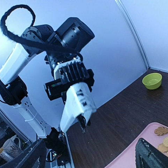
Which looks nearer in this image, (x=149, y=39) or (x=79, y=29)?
(x=79, y=29)

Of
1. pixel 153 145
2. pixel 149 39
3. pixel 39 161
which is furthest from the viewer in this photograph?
pixel 149 39

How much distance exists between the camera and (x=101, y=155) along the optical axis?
41.7 cm

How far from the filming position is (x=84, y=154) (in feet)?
1.52

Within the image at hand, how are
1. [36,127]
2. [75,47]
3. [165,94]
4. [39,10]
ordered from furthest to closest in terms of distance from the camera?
[39,10], [165,94], [36,127], [75,47]

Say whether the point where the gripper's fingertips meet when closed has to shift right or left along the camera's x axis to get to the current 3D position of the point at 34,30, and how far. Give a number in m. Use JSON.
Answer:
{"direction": "left", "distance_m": 0.115}

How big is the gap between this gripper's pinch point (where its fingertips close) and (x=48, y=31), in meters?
0.26

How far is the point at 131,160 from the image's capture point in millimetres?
327

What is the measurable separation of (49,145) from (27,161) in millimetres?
490

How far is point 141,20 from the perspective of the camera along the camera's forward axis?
58.4cm

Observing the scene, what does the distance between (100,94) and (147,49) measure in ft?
1.46

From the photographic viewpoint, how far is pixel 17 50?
0.27 metres

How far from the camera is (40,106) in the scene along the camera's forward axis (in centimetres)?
68.8

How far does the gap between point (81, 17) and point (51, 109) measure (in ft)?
1.89

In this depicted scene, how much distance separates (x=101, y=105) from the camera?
714 millimetres

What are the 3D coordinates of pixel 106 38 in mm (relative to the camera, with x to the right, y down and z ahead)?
(134, -277, 676)

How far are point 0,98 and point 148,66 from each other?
998 mm

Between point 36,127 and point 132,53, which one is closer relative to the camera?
point 36,127

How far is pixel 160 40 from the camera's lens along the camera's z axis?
54.9 cm

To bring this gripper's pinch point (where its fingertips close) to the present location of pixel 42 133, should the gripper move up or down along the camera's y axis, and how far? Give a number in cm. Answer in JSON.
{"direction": "down", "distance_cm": 16.0}

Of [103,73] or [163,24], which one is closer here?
[163,24]

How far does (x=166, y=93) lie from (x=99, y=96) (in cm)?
40.6

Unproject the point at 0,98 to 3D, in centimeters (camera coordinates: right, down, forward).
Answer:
(-47.2, 8.4, 55.5)

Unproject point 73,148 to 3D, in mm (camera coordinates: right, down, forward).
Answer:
(-51, 315, 521)

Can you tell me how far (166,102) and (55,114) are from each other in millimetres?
633

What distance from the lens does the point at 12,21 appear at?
0.51 m

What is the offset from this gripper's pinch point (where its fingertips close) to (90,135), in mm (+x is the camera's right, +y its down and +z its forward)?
(24, 200, 455)
